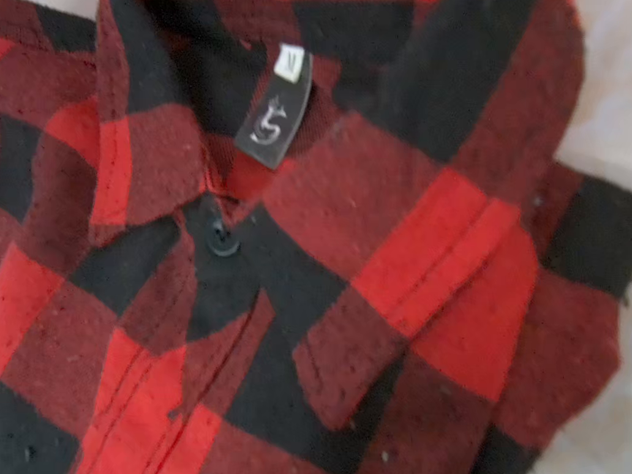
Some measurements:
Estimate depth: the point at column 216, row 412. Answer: 11.1 centimeters
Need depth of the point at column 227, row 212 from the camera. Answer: 12.5 centimeters
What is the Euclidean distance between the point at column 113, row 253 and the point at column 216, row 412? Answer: 7.0 centimeters
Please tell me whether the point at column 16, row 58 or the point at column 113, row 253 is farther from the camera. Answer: the point at column 16, row 58
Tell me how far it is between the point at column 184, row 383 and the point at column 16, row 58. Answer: 14.4 centimeters
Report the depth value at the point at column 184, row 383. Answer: 11.9 centimeters
